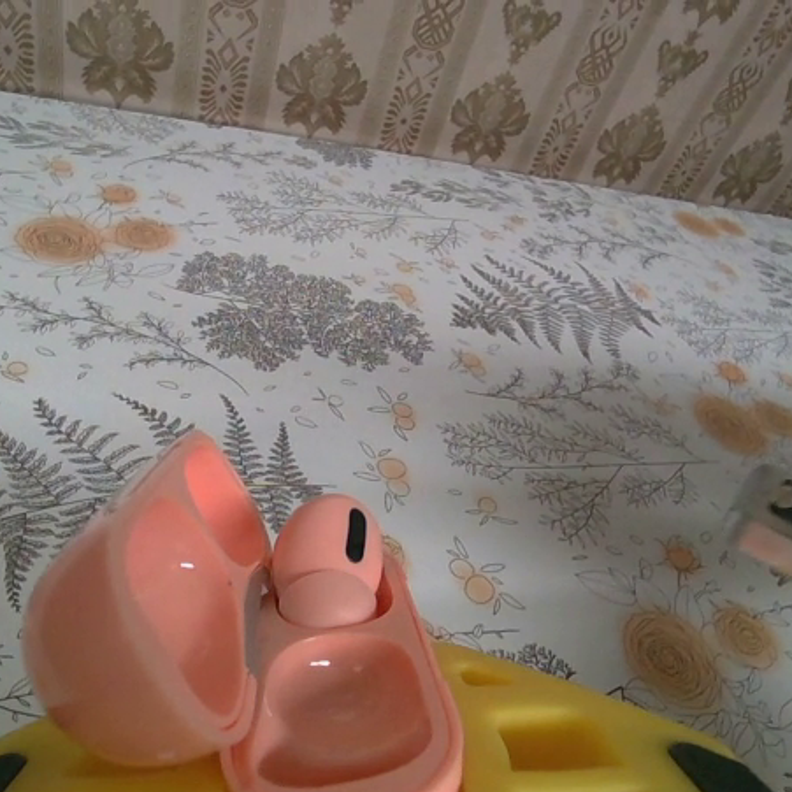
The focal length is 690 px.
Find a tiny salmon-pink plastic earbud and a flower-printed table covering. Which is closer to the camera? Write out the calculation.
Tiny salmon-pink plastic earbud: pixel (325, 566), depth ≈ 8.9 cm
Flower-printed table covering: pixel (548, 373), depth ≈ 36.5 cm
Comparison: 8.9 < 36.5
Answer: tiny salmon-pink plastic earbud
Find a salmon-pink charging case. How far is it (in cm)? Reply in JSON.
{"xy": [162, 654], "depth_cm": 6.0}
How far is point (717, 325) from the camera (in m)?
0.453
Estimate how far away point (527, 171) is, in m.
0.590
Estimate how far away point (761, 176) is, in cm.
64.7
